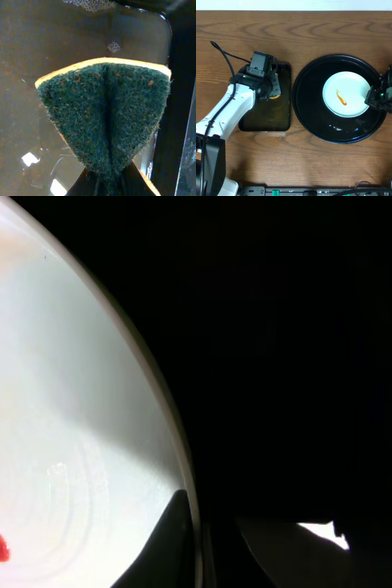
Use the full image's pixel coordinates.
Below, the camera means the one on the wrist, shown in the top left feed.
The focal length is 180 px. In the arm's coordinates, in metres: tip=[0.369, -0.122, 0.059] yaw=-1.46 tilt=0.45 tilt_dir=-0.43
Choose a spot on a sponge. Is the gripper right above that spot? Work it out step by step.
Sponge: at (106, 115)
Going straight down, the gripper lands at: (109, 161)
Gap right in the picture ≈ -0.006 m
Gap up in the picture ≈ 0.029 m
Picture right, in the arm's axes = (cos(yaw), sin(yaw)) = (cos(-1.46), sin(-1.46)) = (0.111, -0.994)
Picture up, in the arm's axes = (-sin(yaw), cos(yaw)) = (0.994, 0.111)
Move = gap right · picture right + gap up · picture up = -0.006 · (0.111, -0.994) + 0.029 · (0.994, 0.111) = (0.028, 0.009) m
Target = tip + move = (0.369, -0.122) + (0.028, 0.009) = (0.397, -0.113) m
Distance to move = √(0.028² + 0.009²) = 0.029 m
Lined up (within 0.02 m)? 0.029 ≥ 0.02, so no
